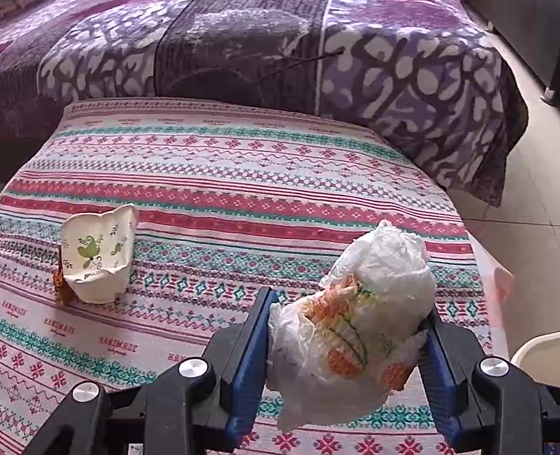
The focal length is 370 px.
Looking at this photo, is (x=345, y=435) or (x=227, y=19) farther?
(x=227, y=19)

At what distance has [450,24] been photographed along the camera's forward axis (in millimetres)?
500

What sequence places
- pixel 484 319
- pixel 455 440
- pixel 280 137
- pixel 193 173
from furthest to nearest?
pixel 280 137 → pixel 193 173 → pixel 484 319 → pixel 455 440

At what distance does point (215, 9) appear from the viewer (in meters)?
0.57

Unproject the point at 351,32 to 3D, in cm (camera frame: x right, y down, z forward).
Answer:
(9.4, -27.8, 47.4)

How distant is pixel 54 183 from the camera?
16.54 inches

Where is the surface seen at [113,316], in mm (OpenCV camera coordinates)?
(-152, 80, 306)

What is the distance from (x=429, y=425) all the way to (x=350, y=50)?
1.527 feet

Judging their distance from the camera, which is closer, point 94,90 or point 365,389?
point 365,389

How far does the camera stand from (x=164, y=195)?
0.39m

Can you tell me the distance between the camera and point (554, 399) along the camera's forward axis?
0.201 feet

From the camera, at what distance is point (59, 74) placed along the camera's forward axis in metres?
0.57

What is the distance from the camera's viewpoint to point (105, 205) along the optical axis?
38.7cm

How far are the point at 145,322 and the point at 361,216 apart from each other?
0.22m

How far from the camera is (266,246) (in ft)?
1.13

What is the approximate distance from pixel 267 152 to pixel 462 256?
0.800 ft

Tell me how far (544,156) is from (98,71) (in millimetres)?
1058
